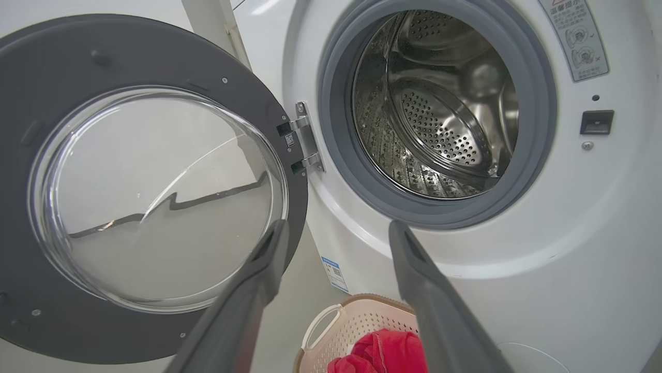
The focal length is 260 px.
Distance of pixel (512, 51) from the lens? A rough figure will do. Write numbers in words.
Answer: two hundred twenty-two millimetres
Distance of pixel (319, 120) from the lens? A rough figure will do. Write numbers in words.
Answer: four hundred thirty-four millimetres
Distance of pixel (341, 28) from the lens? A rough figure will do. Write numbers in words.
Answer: three hundred twenty-seven millimetres
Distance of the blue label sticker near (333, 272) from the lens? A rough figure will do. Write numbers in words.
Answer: six hundred thirty-seven millimetres
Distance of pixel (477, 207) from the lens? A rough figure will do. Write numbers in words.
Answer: three hundred twenty-two millimetres
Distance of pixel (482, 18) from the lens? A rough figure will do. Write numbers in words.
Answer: two hundred twenty-five millimetres
